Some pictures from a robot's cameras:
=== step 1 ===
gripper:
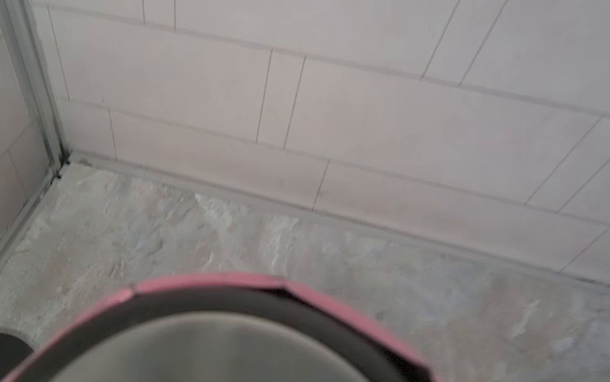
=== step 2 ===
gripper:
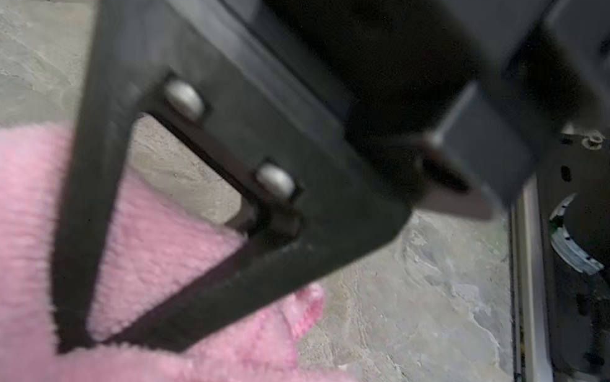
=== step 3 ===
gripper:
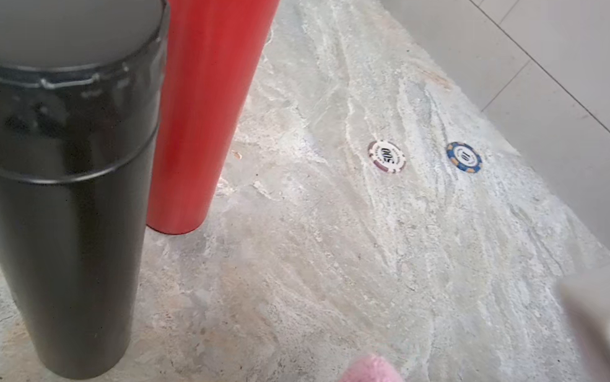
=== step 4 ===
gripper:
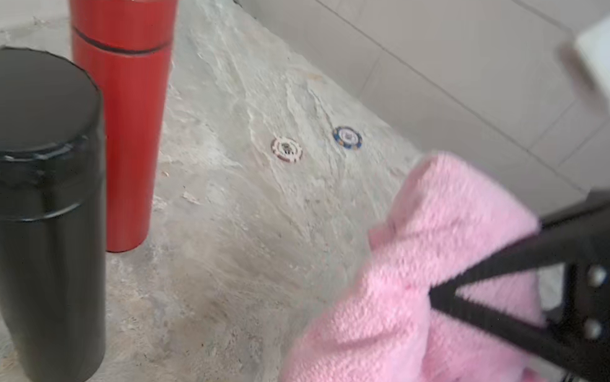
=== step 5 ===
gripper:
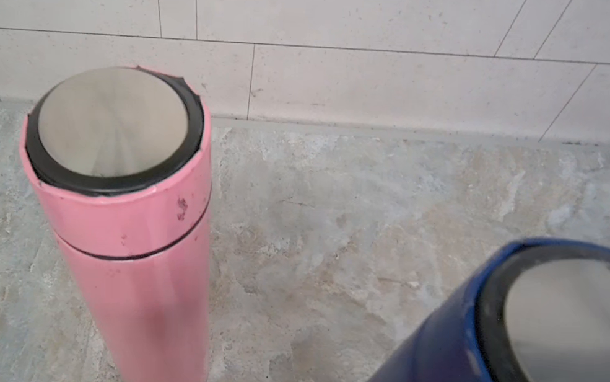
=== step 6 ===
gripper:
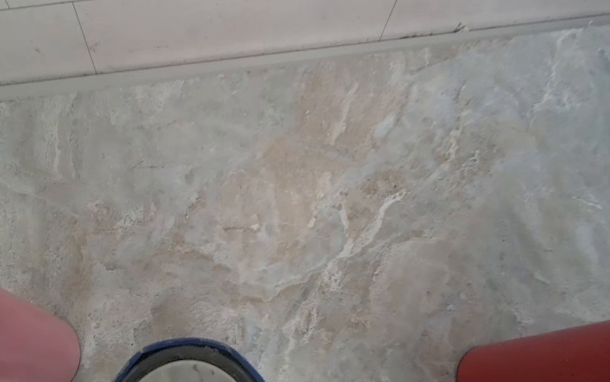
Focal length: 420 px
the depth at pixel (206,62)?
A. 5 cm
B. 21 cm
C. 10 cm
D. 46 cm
D.
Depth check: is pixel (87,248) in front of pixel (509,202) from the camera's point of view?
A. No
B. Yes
B.
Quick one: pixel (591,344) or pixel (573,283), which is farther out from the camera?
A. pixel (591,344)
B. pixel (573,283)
B.
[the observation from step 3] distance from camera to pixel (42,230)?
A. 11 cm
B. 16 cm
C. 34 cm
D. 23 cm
A.
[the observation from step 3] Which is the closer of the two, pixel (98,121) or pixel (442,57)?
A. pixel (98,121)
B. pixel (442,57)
A.
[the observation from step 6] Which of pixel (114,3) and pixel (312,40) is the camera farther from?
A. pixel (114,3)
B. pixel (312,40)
B.
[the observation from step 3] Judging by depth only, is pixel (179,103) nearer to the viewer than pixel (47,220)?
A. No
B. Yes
A.
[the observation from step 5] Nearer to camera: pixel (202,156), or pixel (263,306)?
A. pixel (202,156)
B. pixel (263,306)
A.
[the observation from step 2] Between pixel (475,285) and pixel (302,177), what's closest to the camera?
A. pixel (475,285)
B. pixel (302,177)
B.
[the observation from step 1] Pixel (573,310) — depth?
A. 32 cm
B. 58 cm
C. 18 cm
B.
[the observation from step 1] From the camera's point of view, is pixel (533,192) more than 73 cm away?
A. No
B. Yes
A.
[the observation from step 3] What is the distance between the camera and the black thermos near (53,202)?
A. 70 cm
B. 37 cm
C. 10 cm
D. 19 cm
C.
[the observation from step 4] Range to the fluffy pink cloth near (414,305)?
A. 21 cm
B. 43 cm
A.
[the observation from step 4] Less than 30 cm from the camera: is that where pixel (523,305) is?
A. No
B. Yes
B.
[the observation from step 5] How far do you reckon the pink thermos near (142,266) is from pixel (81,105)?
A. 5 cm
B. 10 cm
A.
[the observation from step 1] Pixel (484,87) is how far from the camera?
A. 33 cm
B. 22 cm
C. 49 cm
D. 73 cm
C.
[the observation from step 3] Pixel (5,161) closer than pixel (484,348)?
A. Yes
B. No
A.
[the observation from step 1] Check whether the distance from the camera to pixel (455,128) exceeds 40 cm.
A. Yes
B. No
A.
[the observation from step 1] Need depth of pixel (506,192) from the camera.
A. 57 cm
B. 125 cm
A.
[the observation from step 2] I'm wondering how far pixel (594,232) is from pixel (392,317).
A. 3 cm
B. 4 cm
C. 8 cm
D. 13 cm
D.
